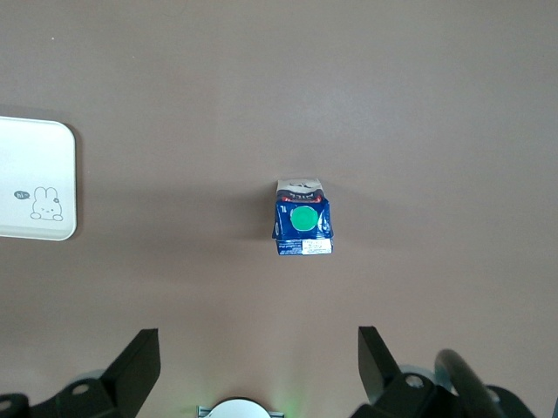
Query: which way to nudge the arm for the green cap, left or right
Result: Right
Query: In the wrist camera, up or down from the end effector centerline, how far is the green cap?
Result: 1.8 cm up
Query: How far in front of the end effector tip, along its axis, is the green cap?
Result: 30.3 cm
